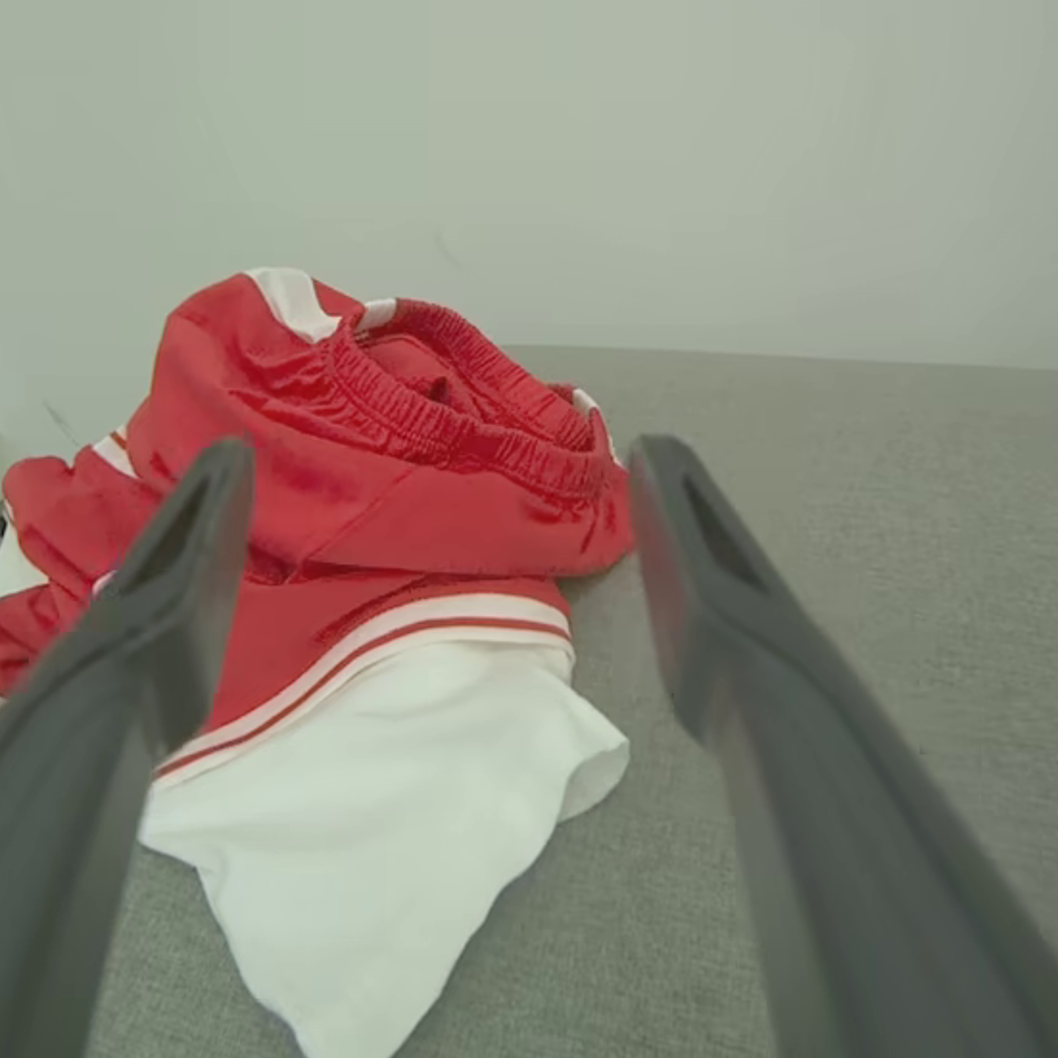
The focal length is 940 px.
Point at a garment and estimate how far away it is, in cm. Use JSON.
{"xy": [381, 772], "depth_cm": 26.6}
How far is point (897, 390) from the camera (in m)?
0.461
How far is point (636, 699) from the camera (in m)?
0.298
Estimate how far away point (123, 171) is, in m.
0.849
